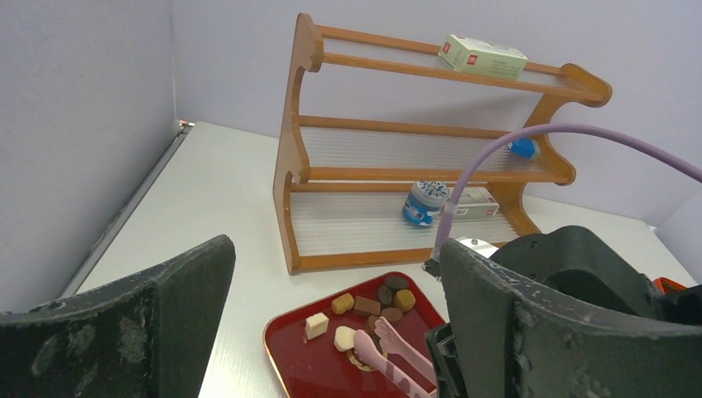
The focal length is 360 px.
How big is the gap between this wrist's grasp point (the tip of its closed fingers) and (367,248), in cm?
45.2

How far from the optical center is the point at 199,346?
0.379 feet

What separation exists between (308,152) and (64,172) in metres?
0.297

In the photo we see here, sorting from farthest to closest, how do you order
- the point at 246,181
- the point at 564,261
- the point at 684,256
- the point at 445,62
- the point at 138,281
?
the point at 684,256, the point at 246,181, the point at 445,62, the point at 564,261, the point at 138,281

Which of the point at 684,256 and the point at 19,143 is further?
the point at 684,256

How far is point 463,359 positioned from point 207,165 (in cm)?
62.4

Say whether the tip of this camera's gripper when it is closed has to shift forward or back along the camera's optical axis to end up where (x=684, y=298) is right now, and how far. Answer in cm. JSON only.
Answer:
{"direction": "forward", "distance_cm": 4.2}

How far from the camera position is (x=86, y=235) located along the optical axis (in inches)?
19.56

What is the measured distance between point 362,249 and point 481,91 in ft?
1.252

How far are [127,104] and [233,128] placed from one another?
9.44 inches

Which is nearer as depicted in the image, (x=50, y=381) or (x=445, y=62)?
(x=50, y=381)

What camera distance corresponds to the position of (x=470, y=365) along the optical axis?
0.111 m

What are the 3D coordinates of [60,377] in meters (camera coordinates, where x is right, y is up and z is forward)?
(-0.050, -0.030, 0.061)

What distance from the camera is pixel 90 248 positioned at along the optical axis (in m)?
0.511

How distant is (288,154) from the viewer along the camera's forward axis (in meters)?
0.513

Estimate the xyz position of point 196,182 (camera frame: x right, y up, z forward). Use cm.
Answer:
(-26.5, 3.3, 61.5)

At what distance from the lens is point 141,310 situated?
0.083 metres

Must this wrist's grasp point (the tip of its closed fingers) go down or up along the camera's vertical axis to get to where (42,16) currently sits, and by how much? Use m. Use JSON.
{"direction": "up", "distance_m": 0.197}

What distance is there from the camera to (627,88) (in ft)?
2.225

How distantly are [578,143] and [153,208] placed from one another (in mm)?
830

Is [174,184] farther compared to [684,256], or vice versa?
[684,256]

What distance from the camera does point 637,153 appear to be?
2.528ft

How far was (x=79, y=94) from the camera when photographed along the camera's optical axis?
0.421 metres

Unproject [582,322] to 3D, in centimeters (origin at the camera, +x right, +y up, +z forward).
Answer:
(4.2, -2.2, 6.4)

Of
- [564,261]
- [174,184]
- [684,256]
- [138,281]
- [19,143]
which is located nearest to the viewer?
[138,281]

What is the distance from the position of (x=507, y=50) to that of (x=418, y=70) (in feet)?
0.532

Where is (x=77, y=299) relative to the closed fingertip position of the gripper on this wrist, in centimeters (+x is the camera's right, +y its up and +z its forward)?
(-5.7, -0.5, -6.7)
